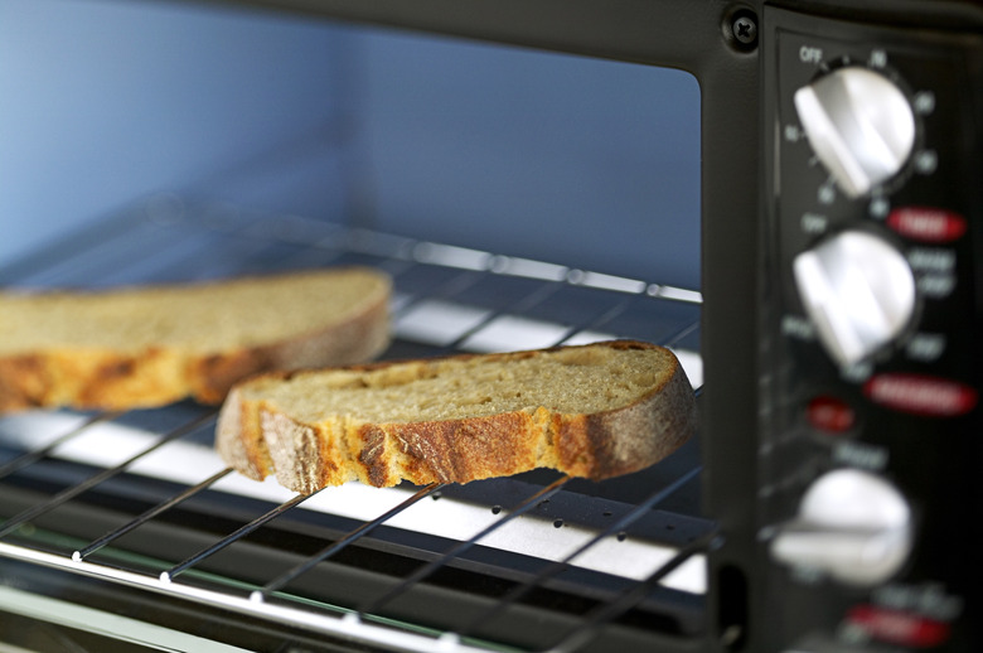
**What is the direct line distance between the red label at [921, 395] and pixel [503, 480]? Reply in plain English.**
I get 14.0 centimetres.

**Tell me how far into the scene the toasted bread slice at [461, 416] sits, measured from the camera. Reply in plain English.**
Estimated at 54.3 centimetres.

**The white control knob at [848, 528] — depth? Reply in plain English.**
I'd estimate 45.0 centimetres.

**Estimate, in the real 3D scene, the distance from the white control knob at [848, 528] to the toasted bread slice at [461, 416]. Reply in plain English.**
It comes to 13.5 centimetres.

